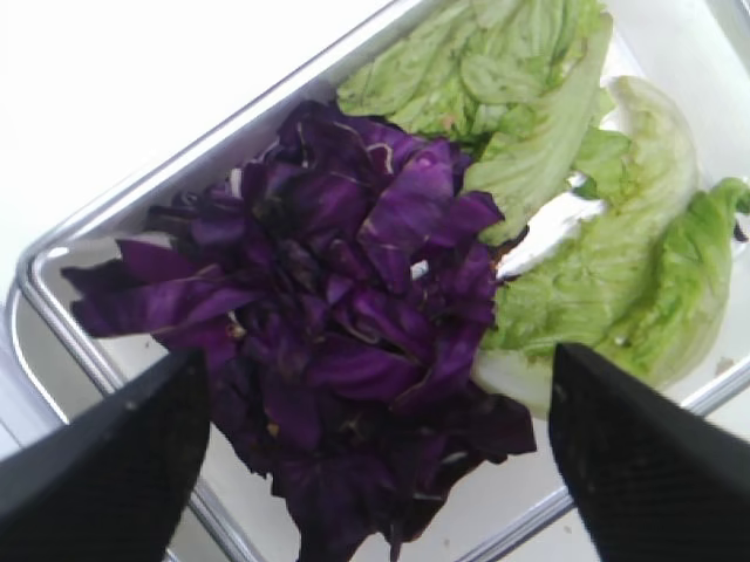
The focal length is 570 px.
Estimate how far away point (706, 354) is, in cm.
16.3
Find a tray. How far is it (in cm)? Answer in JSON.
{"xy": [673, 43], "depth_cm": 18.3}
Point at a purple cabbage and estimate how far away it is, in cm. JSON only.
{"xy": [332, 286], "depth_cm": 17.0}
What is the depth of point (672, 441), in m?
0.078
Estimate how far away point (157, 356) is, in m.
0.193
